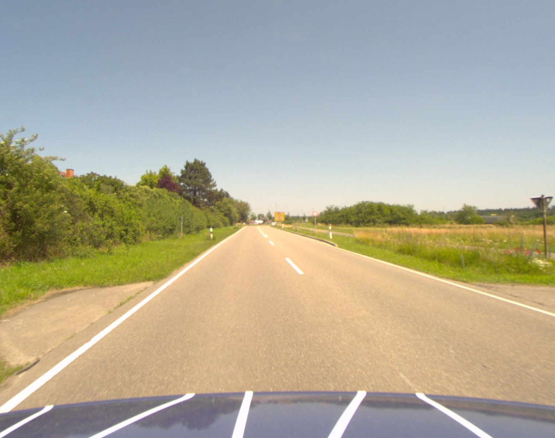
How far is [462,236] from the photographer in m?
25.0

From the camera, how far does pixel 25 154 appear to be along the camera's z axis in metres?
12.3

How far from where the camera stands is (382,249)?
18.4 m

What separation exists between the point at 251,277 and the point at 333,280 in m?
2.37

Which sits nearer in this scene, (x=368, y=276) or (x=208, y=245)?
(x=368, y=276)

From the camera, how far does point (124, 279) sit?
8.65m

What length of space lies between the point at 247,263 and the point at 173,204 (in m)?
25.5

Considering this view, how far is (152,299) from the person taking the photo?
22.9ft

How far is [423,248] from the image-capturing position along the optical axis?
1491cm

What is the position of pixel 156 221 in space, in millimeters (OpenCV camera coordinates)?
(-10047, 215, 26514)

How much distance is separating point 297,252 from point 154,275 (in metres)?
8.84

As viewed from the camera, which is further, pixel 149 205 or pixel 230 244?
pixel 149 205

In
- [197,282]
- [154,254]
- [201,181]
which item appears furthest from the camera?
[201,181]

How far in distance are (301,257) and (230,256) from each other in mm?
3342

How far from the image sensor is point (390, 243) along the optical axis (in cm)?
1774

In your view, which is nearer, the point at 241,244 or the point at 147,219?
the point at 241,244

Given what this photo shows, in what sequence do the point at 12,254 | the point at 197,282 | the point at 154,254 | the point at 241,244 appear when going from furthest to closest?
the point at 241,244, the point at 154,254, the point at 12,254, the point at 197,282

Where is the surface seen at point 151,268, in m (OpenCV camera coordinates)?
(-4.01, 1.55, 10.14)

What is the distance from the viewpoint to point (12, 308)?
5812 mm

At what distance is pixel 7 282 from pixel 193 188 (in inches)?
2004

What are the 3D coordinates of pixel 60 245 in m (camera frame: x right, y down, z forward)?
(-9.16, 1.12, 13.20)

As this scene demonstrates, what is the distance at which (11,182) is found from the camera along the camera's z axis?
10660mm

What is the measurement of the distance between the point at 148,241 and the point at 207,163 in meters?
39.3
